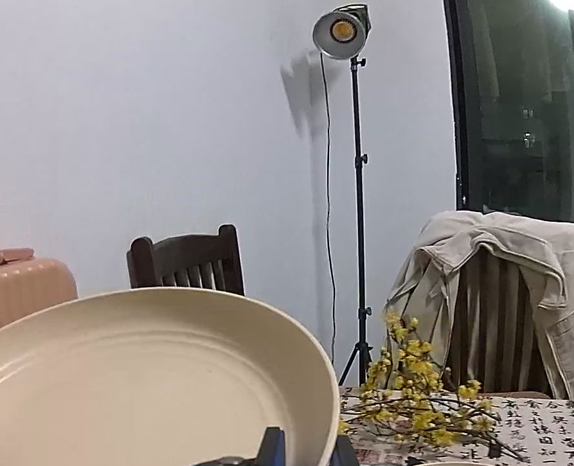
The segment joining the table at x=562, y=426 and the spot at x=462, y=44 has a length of 182.3 cm.
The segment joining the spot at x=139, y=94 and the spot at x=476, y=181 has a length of 147.3 cm.
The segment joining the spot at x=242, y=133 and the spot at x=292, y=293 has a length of 64.5 cm.
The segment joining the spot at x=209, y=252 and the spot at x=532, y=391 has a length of 95.6 cm.
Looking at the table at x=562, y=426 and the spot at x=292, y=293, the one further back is the spot at x=292, y=293.
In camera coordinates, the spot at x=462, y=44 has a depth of 191.1 cm.
